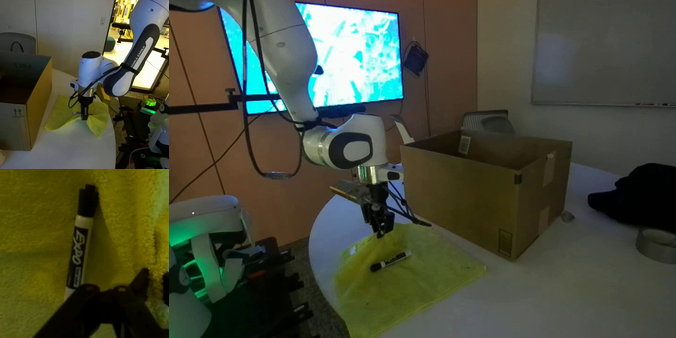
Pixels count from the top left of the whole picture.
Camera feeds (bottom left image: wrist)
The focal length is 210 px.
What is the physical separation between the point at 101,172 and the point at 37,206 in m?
0.078

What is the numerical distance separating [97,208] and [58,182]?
0.046m

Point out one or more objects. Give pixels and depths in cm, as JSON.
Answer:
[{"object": "marker", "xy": [79, 252], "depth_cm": 21.0}]

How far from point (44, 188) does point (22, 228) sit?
0.049 meters

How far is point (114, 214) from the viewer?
6.87 inches

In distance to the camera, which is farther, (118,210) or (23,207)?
(23,207)

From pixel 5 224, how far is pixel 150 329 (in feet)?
0.641

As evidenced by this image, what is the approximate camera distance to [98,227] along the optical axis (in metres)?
0.214

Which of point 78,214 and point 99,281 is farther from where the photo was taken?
point 99,281

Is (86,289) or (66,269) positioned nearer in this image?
(86,289)

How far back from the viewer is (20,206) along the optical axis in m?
0.224

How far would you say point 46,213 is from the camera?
0.222 meters

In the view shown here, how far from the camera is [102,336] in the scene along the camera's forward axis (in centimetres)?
11.8

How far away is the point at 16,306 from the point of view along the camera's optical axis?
0.265 metres

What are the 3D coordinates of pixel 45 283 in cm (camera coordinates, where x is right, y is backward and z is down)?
(-4.4, -24.8, 3.4)

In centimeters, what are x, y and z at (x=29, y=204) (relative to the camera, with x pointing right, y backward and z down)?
(-5.5, -22.2, -5.0)

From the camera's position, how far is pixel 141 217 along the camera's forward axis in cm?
16.2

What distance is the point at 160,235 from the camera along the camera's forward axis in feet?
0.526
